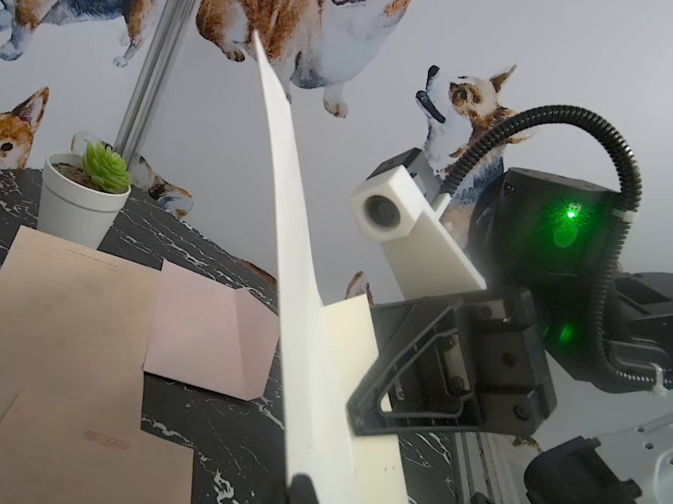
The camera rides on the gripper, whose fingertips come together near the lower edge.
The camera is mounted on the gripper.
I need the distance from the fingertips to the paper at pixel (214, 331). 425 mm from the fingertips.
